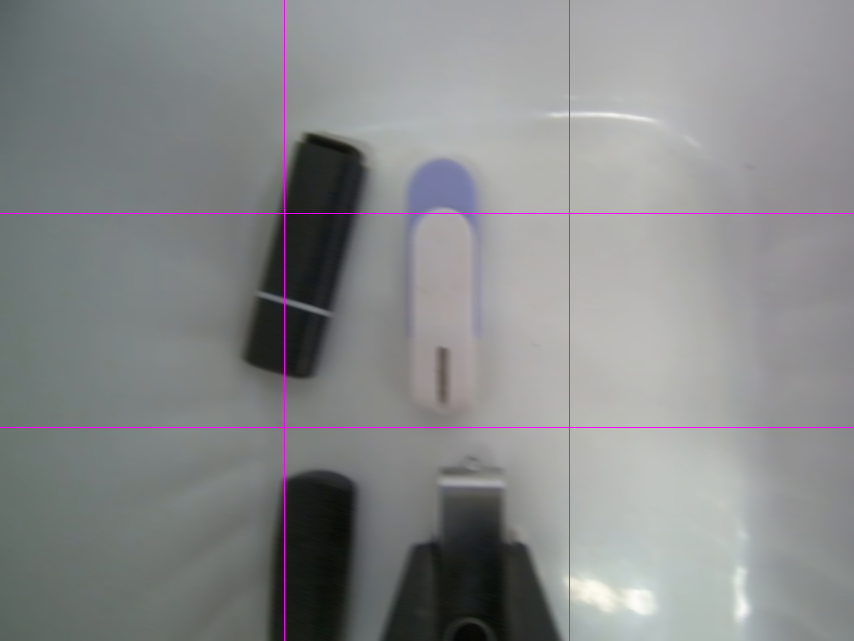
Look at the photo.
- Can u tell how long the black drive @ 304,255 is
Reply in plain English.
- Taking its longest dimension, the black drive @ 304,255 measures about 2.2 in.
